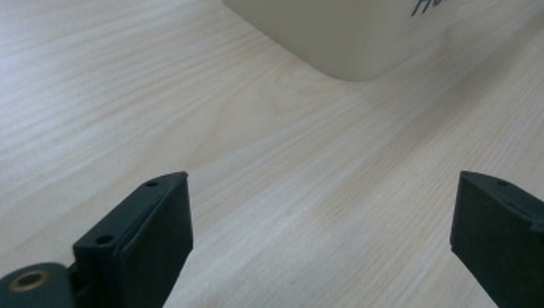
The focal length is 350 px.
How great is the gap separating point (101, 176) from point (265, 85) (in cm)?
9.9

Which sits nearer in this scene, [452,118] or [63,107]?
[63,107]

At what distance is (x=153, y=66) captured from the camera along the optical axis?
0.206 m

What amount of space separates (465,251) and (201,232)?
0.097 metres

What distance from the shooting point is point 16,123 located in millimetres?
170

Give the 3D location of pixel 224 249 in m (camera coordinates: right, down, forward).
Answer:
(-0.019, 0.038, 0.138)

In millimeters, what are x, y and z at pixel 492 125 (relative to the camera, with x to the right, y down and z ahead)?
(133, -17, 201)

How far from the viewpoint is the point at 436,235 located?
149mm

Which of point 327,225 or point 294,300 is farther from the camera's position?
point 327,225

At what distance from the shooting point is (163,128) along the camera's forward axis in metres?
0.176

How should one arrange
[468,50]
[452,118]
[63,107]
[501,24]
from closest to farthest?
[63,107] → [452,118] → [468,50] → [501,24]

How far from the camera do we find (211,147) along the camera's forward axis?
0.560ft

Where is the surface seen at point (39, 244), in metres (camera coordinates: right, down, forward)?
(-0.087, 0.034, 0.134)

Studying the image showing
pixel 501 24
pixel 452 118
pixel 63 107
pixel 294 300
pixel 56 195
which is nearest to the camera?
pixel 294 300

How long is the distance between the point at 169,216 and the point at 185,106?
0.112m

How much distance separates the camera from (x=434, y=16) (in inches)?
8.72

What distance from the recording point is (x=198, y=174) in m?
0.160

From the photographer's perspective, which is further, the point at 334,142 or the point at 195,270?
the point at 334,142

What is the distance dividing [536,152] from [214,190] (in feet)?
0.599

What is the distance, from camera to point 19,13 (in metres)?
0.227

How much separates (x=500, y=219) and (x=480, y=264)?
0.014 meters

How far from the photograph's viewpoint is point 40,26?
22.0 cm

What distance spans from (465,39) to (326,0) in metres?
0.143
